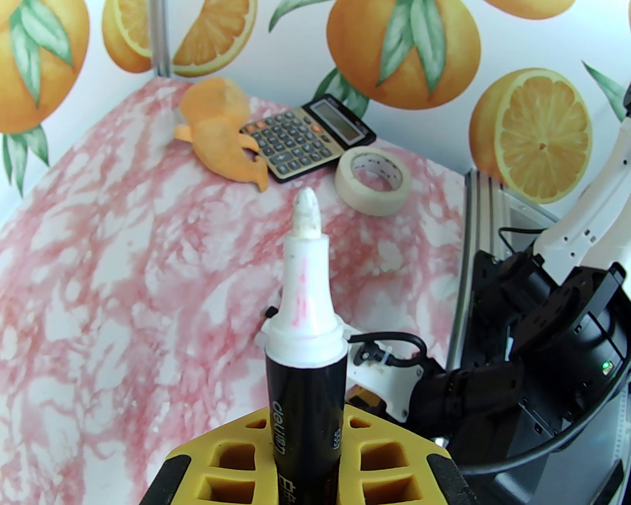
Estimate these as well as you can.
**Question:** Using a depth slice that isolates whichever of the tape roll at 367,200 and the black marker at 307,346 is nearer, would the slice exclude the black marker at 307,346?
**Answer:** no

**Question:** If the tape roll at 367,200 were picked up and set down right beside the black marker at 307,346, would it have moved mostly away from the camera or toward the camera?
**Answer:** toward the camera

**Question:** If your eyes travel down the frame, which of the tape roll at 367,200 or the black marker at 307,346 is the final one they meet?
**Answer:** the black marker

